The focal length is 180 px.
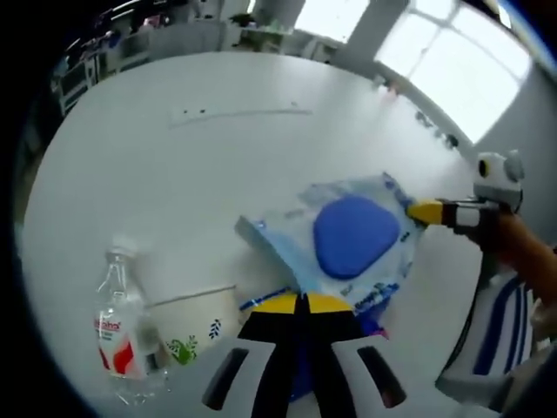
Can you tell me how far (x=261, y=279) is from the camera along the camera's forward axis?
16.8 centimetres

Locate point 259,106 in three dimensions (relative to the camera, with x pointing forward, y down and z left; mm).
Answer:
(317, -214, 71)

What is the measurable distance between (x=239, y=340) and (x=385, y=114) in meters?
0.760

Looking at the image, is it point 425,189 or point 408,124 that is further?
point 408,124

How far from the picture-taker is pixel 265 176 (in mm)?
232

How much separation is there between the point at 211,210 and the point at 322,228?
119mm

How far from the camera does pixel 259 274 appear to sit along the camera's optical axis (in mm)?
170

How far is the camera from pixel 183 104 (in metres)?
0.262

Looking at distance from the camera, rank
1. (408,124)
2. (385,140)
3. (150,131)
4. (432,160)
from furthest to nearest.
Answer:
(408,124) > (432,160) > (385,140) > (150,131)

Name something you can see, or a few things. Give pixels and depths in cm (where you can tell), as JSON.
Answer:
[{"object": "white table", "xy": [218, 148], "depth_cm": 23.1}, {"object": "paper bowl", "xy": [193, 324], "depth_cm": 12.5}, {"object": "clear water bottle", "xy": [117, 326]}]

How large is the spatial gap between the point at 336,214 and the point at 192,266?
0.476 ft

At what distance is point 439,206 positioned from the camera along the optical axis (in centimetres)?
17.6

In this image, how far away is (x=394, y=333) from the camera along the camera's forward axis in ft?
0.570

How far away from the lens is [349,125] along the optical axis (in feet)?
1.278

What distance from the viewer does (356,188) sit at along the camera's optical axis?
206 millimetres

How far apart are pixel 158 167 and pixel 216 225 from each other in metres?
0.120

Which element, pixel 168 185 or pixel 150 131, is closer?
pixel 168 185

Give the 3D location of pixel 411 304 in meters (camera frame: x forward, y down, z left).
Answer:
(0.203, 0.127, -0.164)
